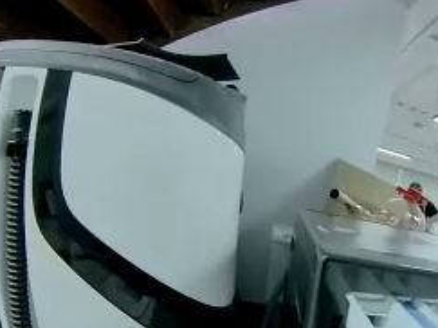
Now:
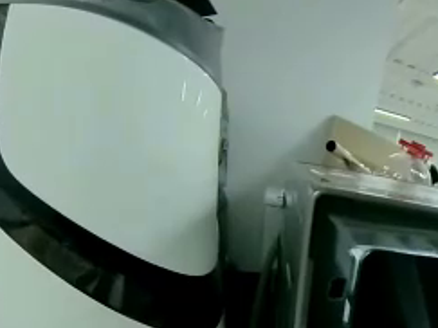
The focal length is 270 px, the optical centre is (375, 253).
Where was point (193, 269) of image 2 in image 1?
[216, 301]
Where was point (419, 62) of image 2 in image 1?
[420, 104]
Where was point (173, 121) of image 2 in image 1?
[208, 182]
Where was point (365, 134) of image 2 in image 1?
[366, 177]
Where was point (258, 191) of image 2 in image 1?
[266, 228]
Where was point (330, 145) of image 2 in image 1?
[333, 193]
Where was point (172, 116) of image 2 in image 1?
[206, 178]
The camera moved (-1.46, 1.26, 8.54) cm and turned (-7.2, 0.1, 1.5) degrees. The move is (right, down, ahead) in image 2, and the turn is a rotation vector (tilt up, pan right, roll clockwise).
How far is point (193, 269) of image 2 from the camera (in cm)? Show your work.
Same point in image 1: (216, 301)
Lens distortion: too large to triangulate
Estimated depth ≈ 34.1 cm
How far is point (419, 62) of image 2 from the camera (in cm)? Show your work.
Same point in image 1: (420, 104)
Lens distortion: too large to triangulate
Estimated depth ≈ 339.1 cm
